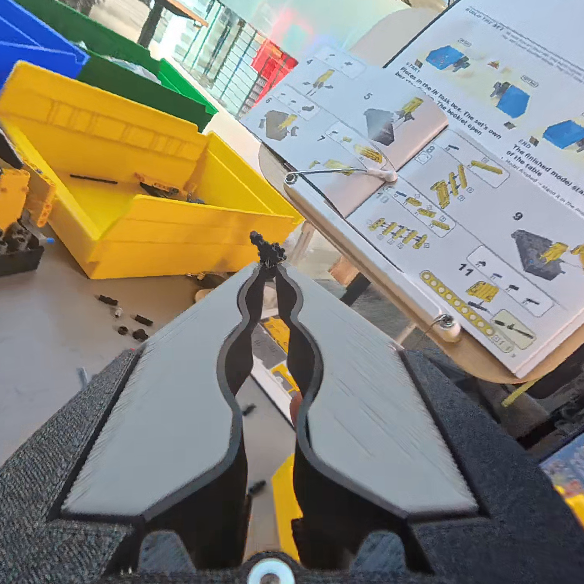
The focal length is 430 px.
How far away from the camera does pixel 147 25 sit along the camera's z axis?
3143 mm

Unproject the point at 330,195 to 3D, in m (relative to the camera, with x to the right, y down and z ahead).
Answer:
(0.034, -0.085, 0.390)

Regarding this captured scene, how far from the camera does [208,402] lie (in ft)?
0.264

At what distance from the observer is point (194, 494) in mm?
64

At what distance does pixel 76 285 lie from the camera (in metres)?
0.369

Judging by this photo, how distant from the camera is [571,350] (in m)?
0.330

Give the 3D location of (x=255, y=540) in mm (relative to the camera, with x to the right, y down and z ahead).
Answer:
(-25, 169, 279)

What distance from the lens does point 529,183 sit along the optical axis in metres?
0.364

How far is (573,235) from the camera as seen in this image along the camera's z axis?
34.4 centimetres

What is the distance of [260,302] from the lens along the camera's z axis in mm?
124

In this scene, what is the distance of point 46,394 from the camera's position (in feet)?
0.892

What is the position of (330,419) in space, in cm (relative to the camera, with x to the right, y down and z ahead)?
(0.7, 2.4, 7.8)
